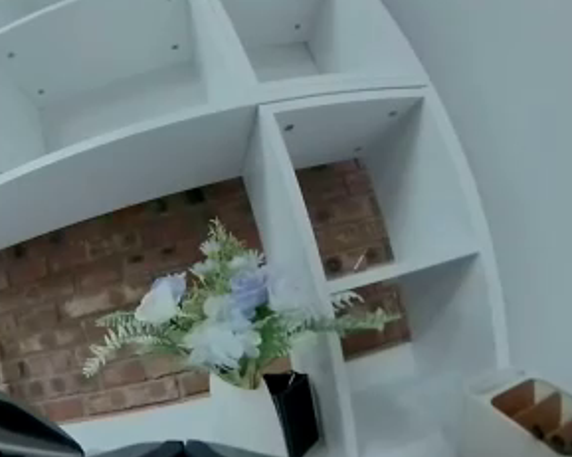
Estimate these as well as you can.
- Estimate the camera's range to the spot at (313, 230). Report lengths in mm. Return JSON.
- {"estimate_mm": 717}
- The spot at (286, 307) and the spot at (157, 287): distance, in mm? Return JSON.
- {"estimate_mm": 119}
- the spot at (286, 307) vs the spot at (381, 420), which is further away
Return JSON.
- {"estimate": "spot at (381, 420)"}
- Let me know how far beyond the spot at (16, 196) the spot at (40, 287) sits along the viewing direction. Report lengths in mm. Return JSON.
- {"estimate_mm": 184}
